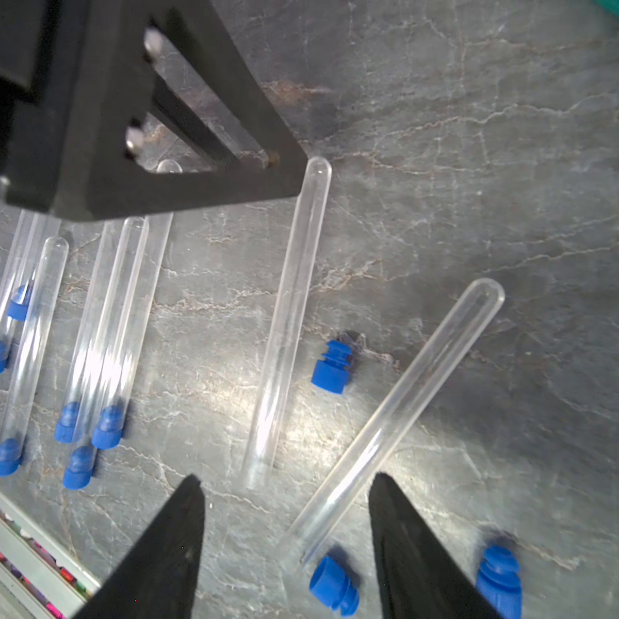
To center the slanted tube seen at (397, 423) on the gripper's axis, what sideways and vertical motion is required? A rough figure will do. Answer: The gripper should go 2 inches right and 1 inch down.
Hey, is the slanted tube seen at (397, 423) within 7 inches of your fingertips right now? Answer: Yes
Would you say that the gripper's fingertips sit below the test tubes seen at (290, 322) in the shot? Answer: Yes.
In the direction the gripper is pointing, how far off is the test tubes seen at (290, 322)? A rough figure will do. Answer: Still 4 inches.
